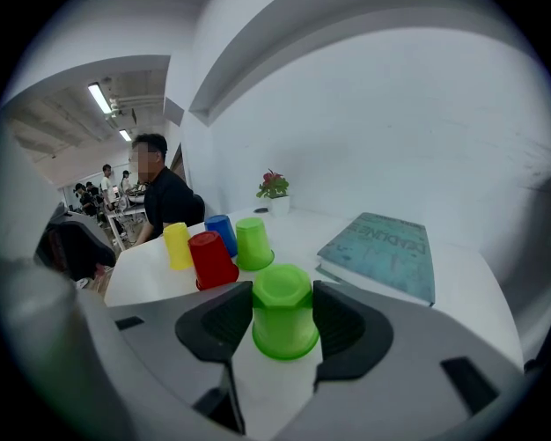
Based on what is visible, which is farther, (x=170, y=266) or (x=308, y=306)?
(x=170, y=266)

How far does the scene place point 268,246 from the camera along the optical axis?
23.4 cm

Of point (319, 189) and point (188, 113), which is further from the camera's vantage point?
point (188, 113)

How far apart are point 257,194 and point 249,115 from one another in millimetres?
416

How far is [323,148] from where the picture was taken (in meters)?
0.36

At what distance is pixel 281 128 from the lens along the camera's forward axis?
0.44 meters

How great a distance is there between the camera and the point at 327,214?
16.87 inches

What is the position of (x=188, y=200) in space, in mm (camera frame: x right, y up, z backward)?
(-535, 123, -740)

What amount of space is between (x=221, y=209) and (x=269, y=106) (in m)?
0.93

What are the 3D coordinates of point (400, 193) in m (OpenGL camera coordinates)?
(0.308, 0.067, -0.252)

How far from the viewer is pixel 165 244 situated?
1.072 feet

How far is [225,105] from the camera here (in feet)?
2.13

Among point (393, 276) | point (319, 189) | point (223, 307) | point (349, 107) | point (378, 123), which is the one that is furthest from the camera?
point (319, 189)

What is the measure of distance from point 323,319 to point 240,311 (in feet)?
0.19

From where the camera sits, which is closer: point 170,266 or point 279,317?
point 279,317

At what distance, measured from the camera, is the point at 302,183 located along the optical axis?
464mm

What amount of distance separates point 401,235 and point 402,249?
5.6 cm

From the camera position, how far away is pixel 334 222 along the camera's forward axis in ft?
1.22

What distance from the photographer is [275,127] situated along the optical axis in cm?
46.2

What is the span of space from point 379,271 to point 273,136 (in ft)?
1.81

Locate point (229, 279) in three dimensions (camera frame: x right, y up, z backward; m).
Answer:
(-0.071, -0.090, -0.190)

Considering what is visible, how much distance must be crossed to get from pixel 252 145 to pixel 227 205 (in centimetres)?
56.5

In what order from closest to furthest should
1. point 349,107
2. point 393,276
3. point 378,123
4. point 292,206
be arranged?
point 393,276 → point 378,123 → point 349,107 → point 292,206
